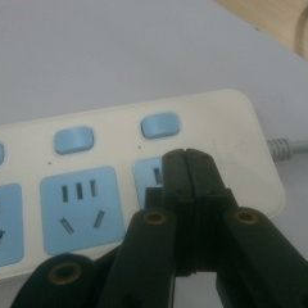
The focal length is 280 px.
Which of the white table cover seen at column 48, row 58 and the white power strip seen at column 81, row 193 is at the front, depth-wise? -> white power strip
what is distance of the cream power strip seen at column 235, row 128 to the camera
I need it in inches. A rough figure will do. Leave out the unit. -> 6
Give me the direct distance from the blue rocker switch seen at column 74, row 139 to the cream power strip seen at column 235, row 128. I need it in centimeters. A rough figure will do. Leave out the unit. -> 8
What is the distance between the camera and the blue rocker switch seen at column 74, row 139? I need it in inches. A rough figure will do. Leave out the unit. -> 5
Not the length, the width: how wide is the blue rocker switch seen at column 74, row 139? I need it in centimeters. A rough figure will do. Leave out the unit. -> 1
